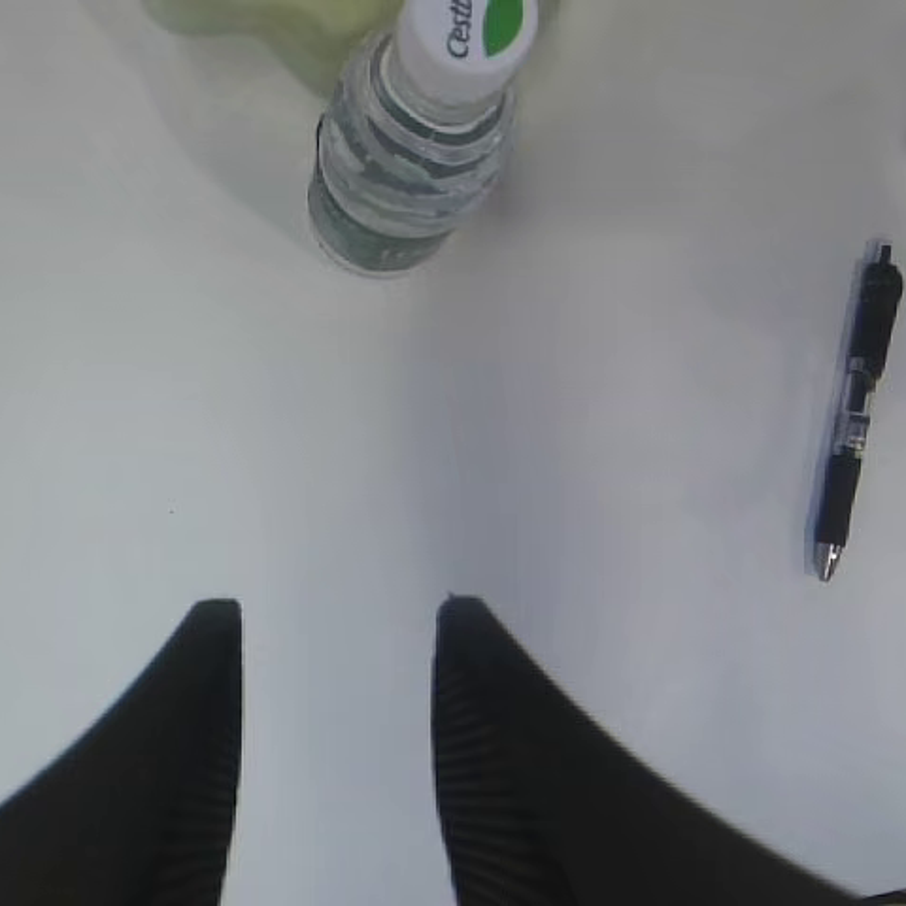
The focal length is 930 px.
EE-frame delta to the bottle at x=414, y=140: 2.3 cm right / 5.6 cm up / 17.3 cm forward
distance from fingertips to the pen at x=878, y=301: 38.1 cm
